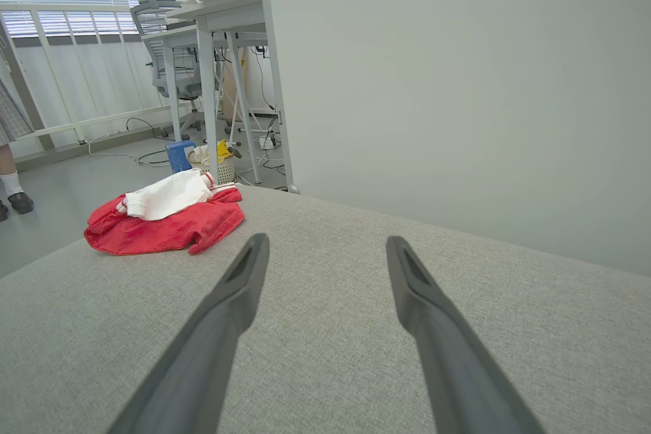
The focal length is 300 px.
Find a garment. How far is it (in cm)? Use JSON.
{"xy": [120, 234], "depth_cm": 39.4}
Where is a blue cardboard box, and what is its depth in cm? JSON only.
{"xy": [179, 149], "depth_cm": 170.6}
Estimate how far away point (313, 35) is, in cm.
63.2
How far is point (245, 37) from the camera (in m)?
1.413
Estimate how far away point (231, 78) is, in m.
2.511
